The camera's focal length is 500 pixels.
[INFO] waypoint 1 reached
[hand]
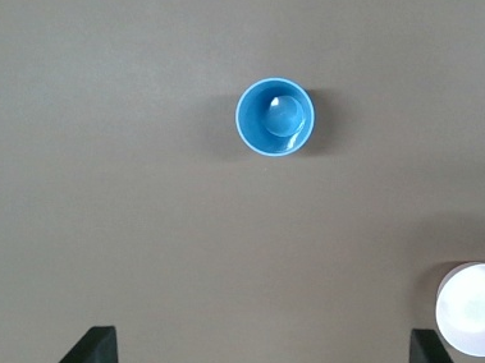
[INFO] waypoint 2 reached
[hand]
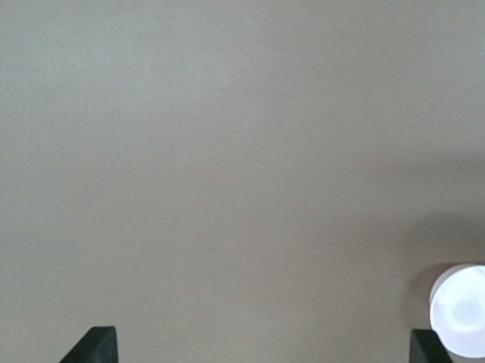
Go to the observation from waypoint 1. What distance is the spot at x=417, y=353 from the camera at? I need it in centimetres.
13.7 centimeters

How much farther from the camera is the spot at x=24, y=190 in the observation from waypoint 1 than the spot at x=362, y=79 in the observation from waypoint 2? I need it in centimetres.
9.7 centimeters

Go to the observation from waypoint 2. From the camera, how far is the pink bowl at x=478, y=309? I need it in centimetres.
60.6 centimeters

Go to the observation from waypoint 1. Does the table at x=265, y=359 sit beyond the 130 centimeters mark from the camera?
nope

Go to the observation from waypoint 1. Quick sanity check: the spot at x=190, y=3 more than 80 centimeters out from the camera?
nope

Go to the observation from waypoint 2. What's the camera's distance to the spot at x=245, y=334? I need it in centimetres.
65.7 centimeters

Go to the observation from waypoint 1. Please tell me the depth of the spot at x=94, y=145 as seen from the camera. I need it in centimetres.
66.1 centimeters

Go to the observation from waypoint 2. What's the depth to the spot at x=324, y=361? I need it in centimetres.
65.3 centimeters

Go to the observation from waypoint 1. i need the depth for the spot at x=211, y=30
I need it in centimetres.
61.5 centimeters

